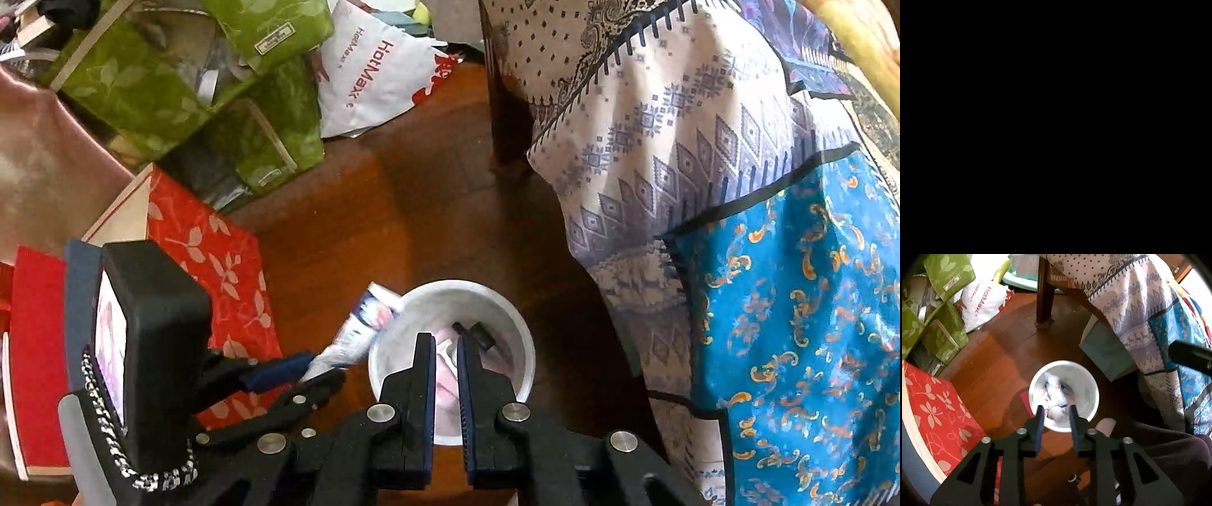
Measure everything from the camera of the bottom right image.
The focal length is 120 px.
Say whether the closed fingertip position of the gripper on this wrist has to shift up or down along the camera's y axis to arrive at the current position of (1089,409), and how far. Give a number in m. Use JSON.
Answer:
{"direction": "down", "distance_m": 0.050}

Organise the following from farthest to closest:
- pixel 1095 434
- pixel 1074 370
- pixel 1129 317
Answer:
pixel 1074 370, pixel 1129 317, pixel 1095 434

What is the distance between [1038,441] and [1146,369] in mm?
277

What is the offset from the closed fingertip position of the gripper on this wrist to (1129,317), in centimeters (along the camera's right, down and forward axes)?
(13.8, -15.2, 4.5)

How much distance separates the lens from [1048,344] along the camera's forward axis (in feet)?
1.79

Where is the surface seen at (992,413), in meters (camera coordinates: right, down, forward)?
(-0.269, 0.142, 0.431)

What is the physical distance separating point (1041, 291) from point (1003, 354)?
1.044 ft

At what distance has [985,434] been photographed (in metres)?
0.39

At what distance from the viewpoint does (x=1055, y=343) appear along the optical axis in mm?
553

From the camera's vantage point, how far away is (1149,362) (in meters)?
0.21

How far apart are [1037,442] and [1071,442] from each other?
44.6 centimetres

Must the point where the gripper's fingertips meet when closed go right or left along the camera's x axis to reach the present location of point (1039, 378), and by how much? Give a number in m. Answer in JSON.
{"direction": "left", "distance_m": 0.047}

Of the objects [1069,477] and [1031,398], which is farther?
[1069,477]

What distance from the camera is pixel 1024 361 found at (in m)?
0.51

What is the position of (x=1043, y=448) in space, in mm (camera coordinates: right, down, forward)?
(-57, 285, 429)

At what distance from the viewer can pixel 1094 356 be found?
52.2cm

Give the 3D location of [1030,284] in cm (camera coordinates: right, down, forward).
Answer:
(-17.1, -60.0, 56.6)

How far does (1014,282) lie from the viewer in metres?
0.53

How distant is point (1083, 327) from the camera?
1.995 feet

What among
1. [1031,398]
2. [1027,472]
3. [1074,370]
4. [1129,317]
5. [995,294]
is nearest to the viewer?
[1129,317]

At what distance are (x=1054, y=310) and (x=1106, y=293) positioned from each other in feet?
1.70

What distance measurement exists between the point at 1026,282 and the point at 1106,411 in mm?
878

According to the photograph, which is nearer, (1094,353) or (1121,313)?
(1121,313)

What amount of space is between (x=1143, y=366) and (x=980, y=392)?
588 mm

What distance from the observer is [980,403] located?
429 mm

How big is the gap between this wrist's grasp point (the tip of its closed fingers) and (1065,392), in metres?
0.34

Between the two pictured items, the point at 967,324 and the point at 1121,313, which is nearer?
the point at 1121,313
